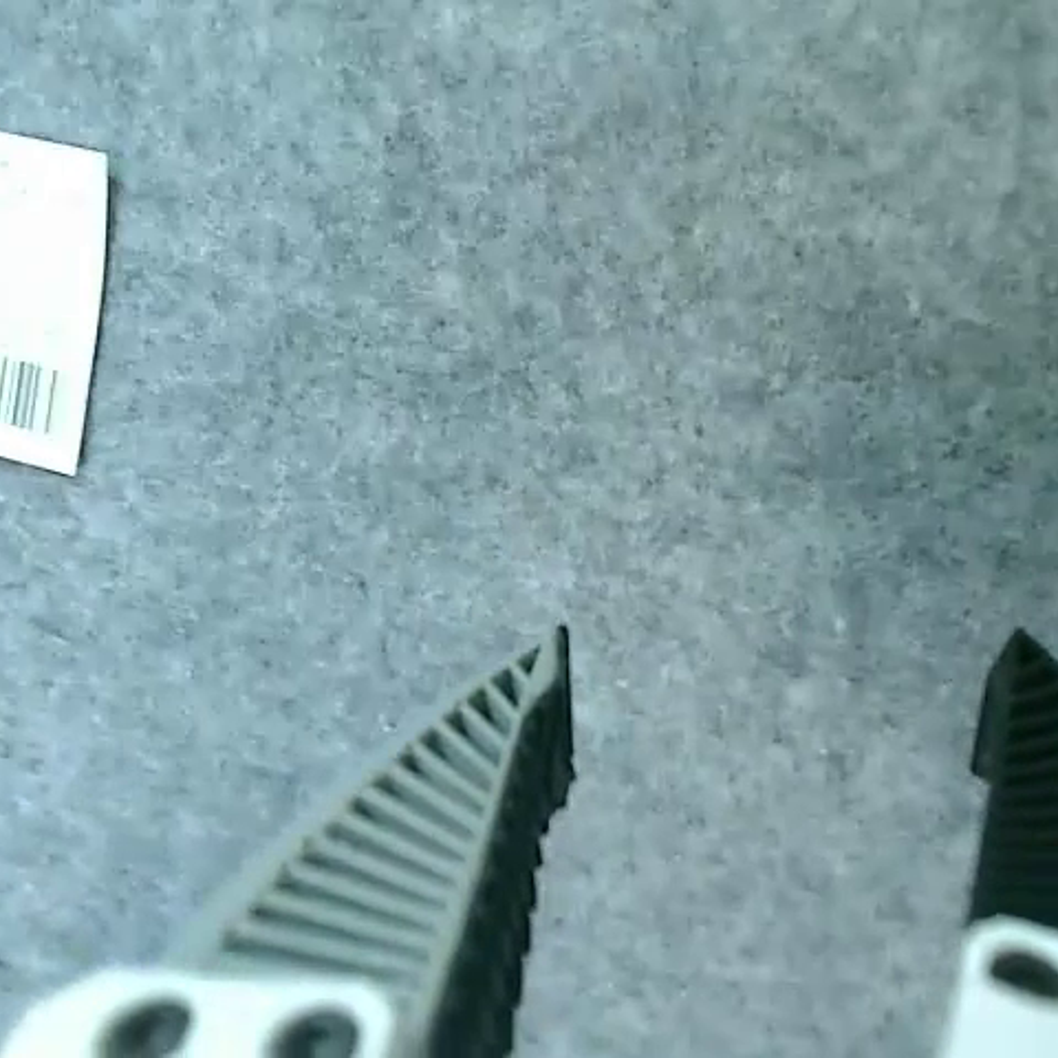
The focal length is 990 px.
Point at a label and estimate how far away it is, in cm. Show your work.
Location: (29, 298)
Edges: (41, 139), (41, 468)
Size in the image = 468 - 139 = 329 px
Actual size ~ 6.4 cm
Depth = focal length * actual size / size in the image = 990 * 6.4 / 329 = 19.3 cm
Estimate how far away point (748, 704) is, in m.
0.177
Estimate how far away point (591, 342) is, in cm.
17.6
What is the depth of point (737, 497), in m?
0.173
